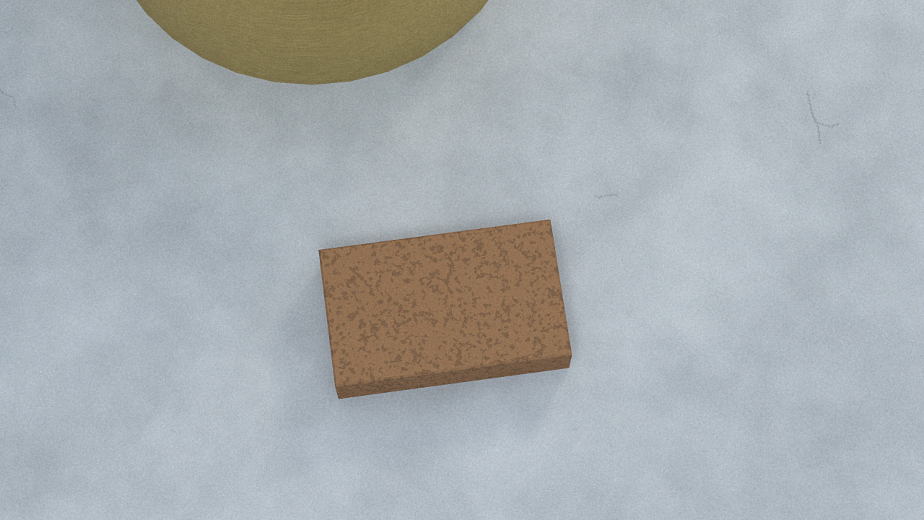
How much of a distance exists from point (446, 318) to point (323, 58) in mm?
125

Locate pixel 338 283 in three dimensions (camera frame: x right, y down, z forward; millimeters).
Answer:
(-51, 10, 810)

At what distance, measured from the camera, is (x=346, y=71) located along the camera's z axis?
85.1 centimetres

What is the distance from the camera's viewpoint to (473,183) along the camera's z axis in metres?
0.848

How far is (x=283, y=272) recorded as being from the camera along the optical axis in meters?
0.837

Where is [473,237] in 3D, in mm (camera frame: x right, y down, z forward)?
(5, -9, 816)

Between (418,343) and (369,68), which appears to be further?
(369,68)

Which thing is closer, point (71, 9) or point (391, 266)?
point (391, 266)

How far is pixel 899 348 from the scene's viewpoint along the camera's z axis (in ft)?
2.711

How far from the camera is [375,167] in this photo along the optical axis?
851mm

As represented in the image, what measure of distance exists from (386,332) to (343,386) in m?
0.028

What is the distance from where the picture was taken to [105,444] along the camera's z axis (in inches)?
32.09

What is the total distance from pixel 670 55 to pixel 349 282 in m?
0.179

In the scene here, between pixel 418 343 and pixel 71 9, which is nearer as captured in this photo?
pixel 418 343

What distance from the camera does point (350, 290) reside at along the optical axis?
0.809 metres

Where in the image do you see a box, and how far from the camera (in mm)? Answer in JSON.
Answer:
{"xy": [445, 309], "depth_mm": 807}

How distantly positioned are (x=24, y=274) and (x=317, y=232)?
126 mm

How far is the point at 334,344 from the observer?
2.633ft
